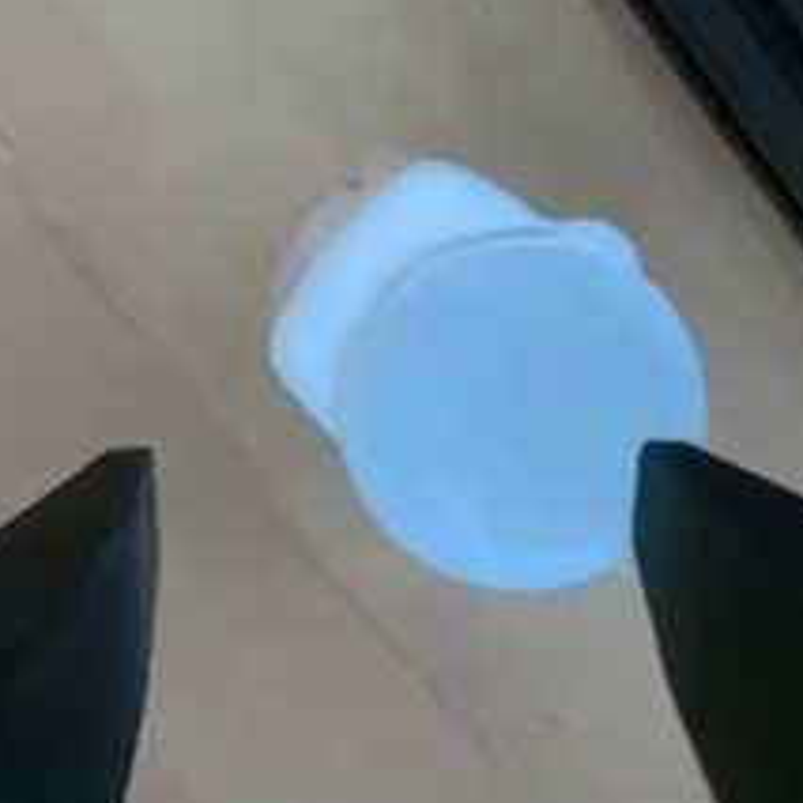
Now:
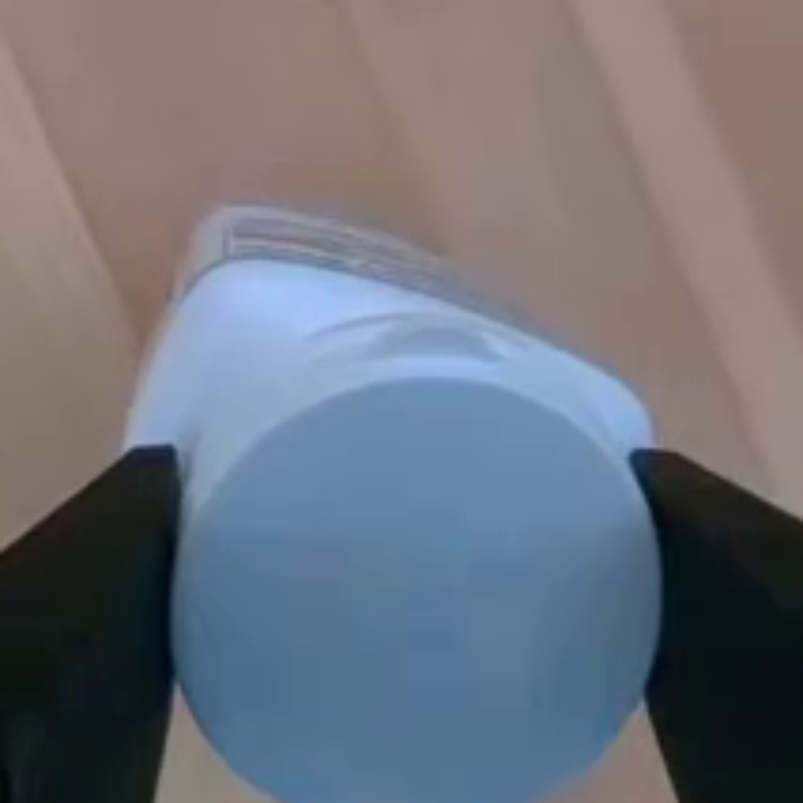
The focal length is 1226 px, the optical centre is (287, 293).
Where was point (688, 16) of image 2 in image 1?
out of view
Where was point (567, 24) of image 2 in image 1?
out of view
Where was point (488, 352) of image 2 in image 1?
moved
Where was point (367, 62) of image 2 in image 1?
out of view
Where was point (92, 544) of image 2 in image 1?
on the gripper
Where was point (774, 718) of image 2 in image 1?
on the gripper
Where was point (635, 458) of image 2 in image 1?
on the gripper
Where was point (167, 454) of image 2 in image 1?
on the gripper
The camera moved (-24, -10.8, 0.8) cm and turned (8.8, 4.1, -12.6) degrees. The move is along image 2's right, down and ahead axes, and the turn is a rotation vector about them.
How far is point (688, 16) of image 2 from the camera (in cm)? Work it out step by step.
In image 1: out of view, so can't triangulate
Depth ≈ 18.8 cm
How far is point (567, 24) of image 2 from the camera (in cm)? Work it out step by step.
In image 1: out of view, so can't triangulate
Depth ≈ 18.7 cm
